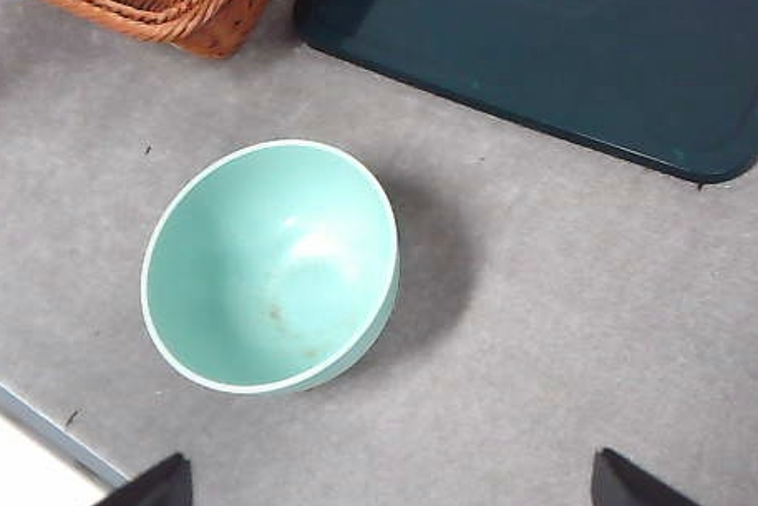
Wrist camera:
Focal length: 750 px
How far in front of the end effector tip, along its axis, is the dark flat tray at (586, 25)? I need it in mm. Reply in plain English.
Along the tool axis, the dark flat tray at (586, 25) sits beyond the tool tip by 306 mm.
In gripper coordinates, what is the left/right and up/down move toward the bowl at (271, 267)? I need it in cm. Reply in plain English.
In gripper coordinates, pointing the fingers straight at the bowl at (271, 267) calls for a shift of 6.2 cm left and 5.3 cm down.
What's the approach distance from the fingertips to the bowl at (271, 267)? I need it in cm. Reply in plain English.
To be level with the bowl at (271, 267), the gripper must still advance 25.8 cm.
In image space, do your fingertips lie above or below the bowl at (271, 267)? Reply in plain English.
The fingertips appear below the bowl at (271, 267) in the 2D image.
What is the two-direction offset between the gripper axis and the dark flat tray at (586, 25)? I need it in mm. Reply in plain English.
In the end effector's frame, pointing the fingers straight at the dark flat tray at (586, 25) calls for a shift of 100 mm right and 62 mm up.
